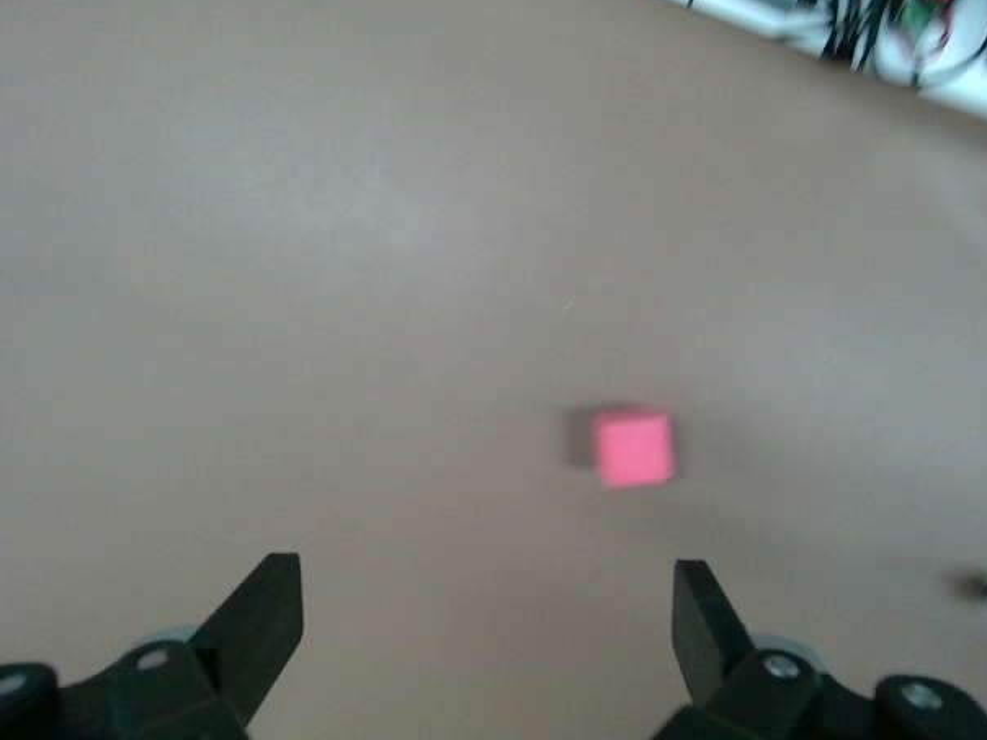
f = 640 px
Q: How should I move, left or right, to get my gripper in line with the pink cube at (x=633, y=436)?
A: right
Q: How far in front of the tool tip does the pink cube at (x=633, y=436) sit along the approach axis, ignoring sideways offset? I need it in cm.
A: 42.1 centimetres
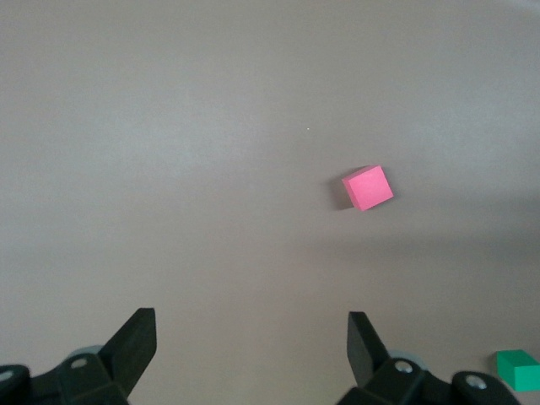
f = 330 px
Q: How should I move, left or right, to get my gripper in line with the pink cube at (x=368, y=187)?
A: right
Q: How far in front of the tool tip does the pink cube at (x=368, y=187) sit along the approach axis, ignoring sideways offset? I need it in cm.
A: 40.0 centimetres
